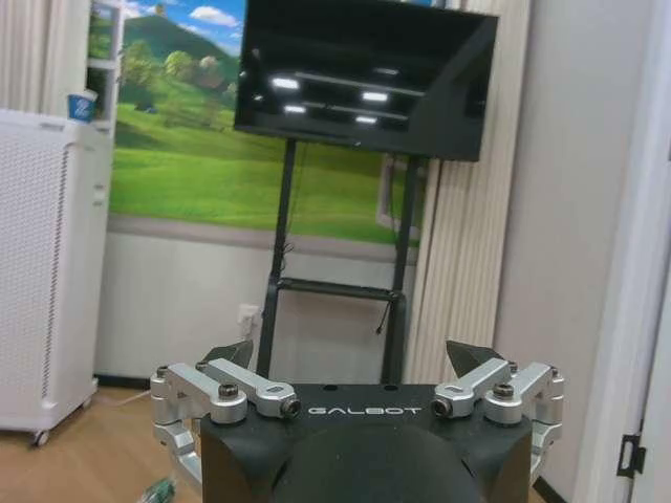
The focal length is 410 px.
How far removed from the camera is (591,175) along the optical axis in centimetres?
133.1

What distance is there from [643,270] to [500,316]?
0.69 metres

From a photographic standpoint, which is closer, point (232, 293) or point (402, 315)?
point (402, 315)

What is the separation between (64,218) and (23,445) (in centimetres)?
75.8

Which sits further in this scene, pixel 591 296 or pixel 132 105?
pixel 132 105

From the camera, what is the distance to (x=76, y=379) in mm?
1456

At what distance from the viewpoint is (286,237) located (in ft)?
5.98

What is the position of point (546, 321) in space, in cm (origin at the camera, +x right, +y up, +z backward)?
(78.4, -23.8, -147.6)

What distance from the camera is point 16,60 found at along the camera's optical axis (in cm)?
153.6

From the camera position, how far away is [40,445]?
132.6 centimetres

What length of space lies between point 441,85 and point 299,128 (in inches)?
22.63

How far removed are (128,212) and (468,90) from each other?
1.49 meters

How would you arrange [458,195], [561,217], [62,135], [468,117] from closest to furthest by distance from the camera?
[62,135]
[561,217]
[468,117]
[458,195]

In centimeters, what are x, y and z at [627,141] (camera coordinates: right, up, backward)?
(88.5, 33.9, -120.9)

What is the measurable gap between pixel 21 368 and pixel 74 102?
877 mm

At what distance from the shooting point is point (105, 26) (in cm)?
168.4

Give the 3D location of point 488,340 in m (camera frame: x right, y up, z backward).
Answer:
(0.682, -0.367, -1.768)

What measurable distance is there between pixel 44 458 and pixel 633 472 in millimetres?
1788

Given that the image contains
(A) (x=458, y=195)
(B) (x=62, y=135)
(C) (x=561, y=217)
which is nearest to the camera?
(B) (x=62, y=135)

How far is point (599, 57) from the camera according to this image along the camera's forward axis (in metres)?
1.35

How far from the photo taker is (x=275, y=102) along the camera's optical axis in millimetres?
1537

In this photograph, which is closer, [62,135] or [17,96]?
[62,135]

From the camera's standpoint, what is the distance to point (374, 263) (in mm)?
1865
